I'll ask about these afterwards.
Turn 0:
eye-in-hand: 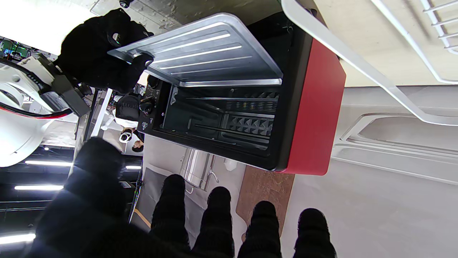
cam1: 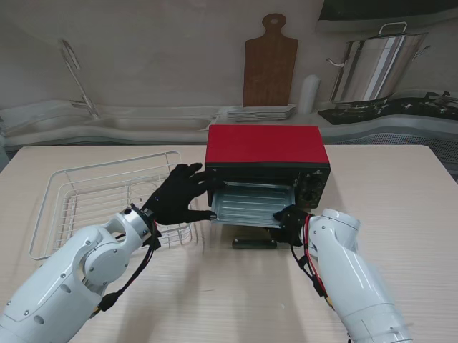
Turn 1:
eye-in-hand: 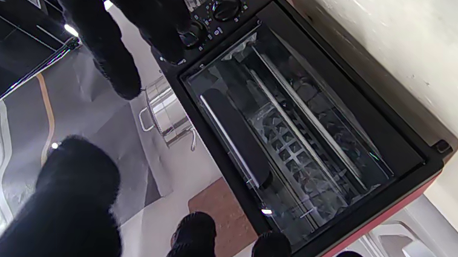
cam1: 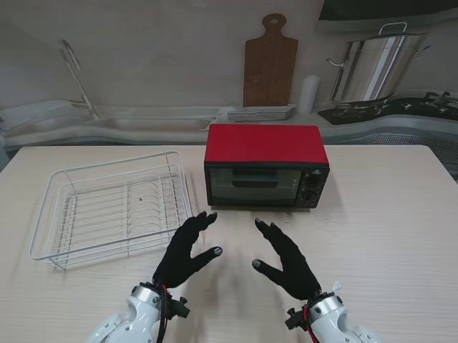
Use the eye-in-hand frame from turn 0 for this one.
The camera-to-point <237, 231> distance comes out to 22.4 inches.
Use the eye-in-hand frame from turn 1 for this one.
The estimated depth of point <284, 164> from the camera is 12.5 inches.
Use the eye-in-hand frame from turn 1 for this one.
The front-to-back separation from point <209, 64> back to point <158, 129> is 15.9 inches.
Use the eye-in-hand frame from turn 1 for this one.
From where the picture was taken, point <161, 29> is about 8.7 inches away.
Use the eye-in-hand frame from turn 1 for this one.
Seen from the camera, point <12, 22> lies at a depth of 162.8 inches.
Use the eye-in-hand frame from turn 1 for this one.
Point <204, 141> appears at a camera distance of 13.8 inches.
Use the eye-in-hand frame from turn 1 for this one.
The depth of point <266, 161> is 12.6 inches.
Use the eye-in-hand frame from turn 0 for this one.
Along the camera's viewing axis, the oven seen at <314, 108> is 9.0 inches out.
